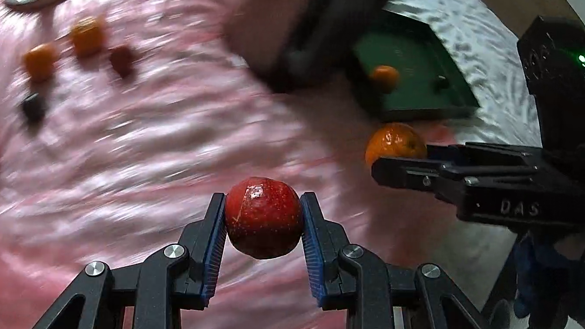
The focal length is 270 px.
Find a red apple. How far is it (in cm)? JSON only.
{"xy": [263, 217], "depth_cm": 9.9}
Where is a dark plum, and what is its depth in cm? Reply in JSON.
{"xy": [34, 107], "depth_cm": 18.1}
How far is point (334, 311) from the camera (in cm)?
16.2
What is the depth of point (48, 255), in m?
0.13
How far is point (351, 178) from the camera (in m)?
0.24
